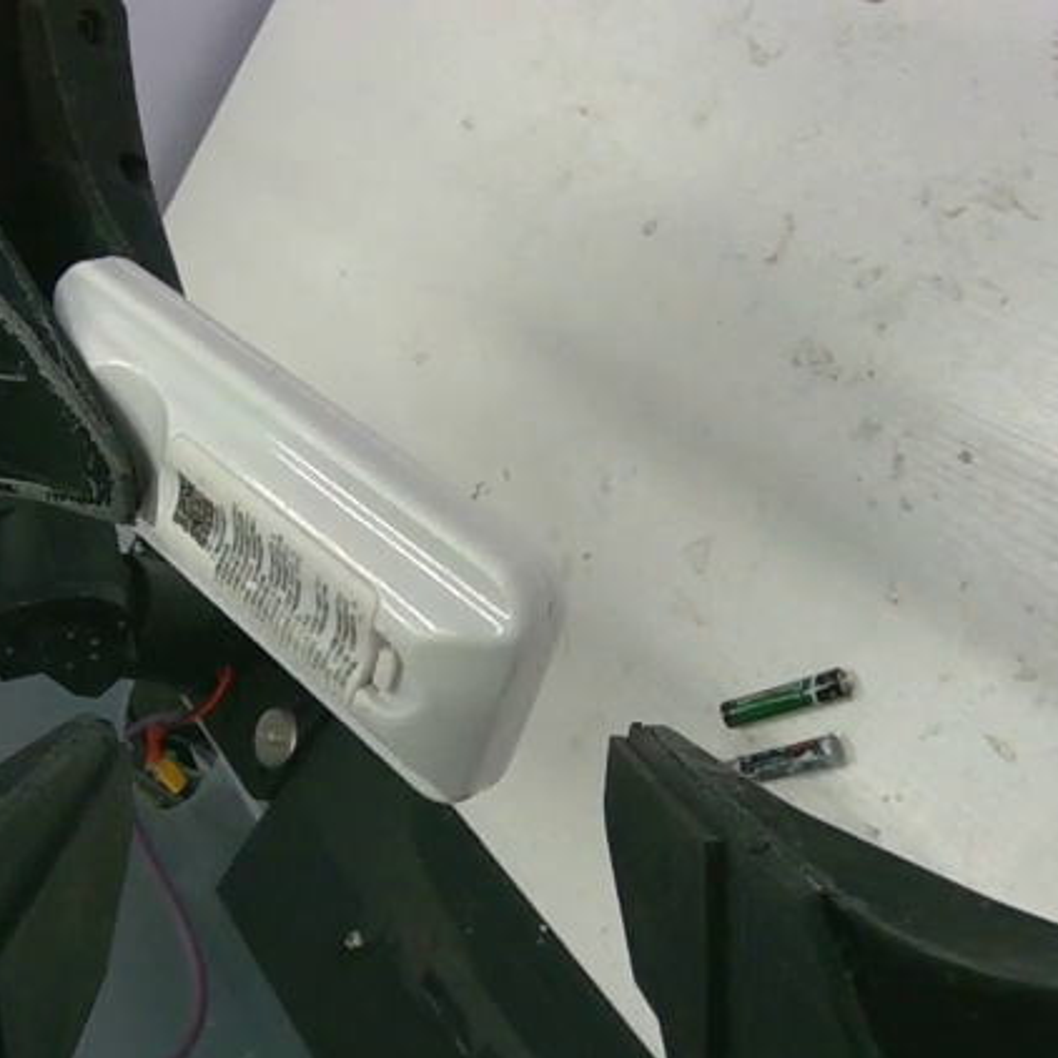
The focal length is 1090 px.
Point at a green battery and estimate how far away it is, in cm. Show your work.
Pixel: (828, 688)
Edge pixels: (720, 716), (851, 680)
Size in the image = √((851 - 720)² + (716 - 680)²) = 136 px
Actual size ≈ 4.5 cm
Depth = focal length × actual size / size in the image = 1090 × 4.5 / 136 = 36.1 cm
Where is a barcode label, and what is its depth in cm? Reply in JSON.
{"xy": [297, 590], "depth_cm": 18.2}
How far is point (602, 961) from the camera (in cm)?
40.1
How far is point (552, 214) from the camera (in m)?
0.48
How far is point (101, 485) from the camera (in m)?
0.21
